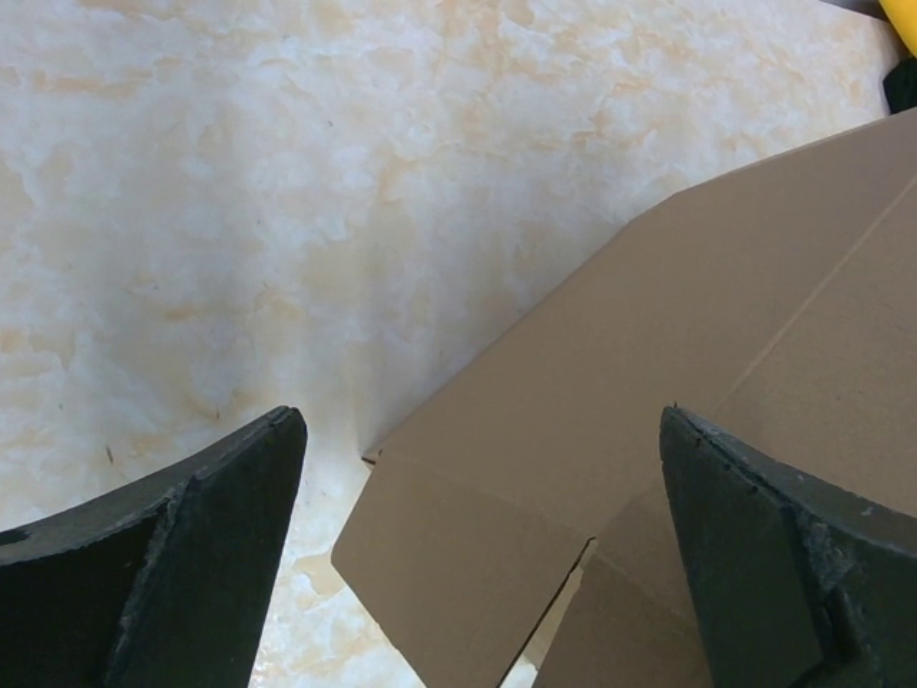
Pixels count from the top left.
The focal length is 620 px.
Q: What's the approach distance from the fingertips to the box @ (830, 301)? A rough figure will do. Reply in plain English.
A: Along where the gripper points, the separation between its tips and the box @ (830, 301) is 5cm.
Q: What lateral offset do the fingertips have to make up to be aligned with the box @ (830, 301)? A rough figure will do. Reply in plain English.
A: The left-right offset of the box @ (830, 301) with respect to the end effector is 11cm to the right.
